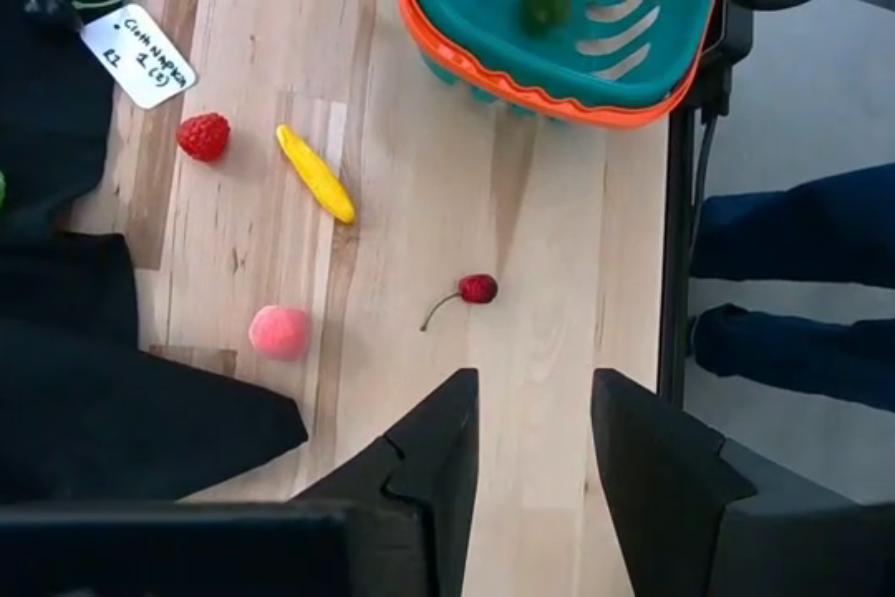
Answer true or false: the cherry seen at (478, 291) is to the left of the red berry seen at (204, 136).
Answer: false
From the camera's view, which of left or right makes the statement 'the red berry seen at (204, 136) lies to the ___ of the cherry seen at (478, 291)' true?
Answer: left
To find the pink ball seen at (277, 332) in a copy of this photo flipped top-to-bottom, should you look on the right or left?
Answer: left
